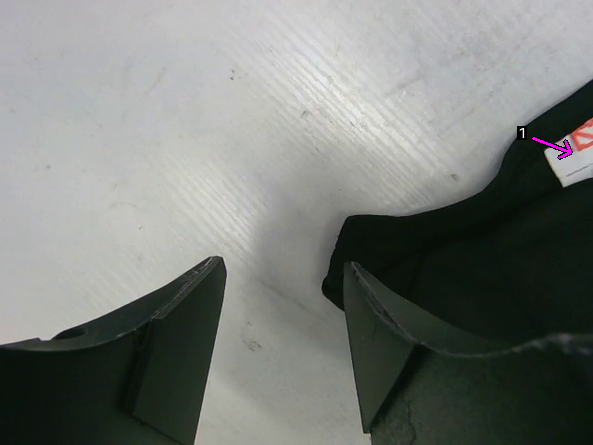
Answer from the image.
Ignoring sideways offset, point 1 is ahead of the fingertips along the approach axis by 4 cm.
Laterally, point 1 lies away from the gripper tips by 12 cm right.
